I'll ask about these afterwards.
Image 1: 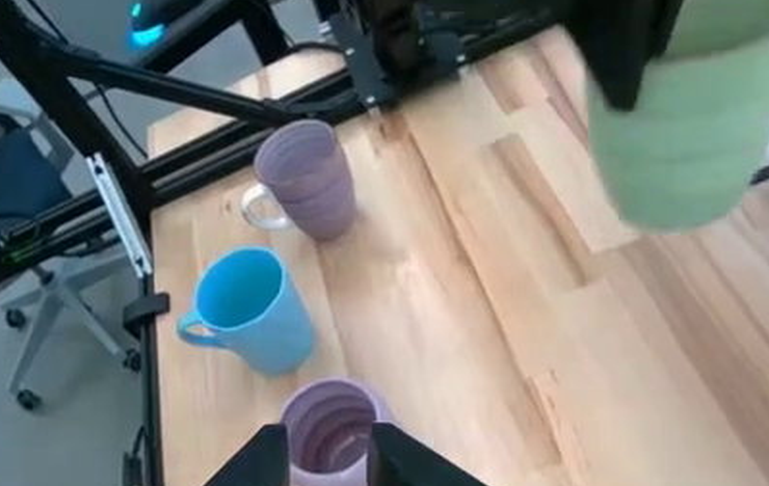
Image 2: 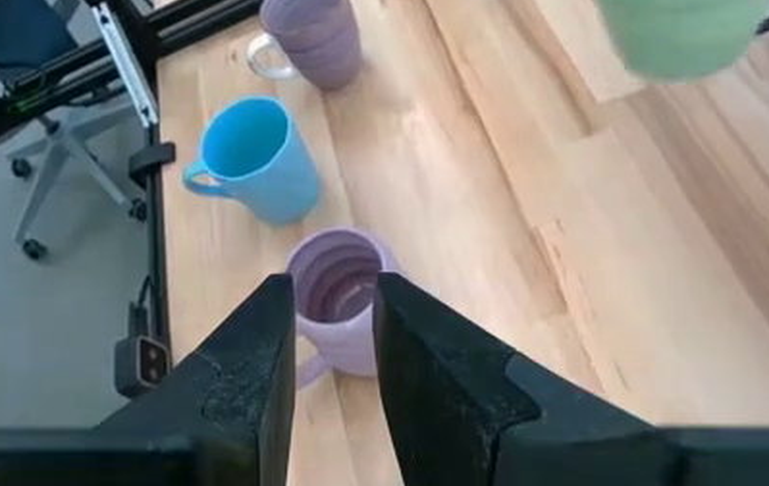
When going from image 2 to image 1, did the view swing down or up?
up
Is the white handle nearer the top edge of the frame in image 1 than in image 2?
no
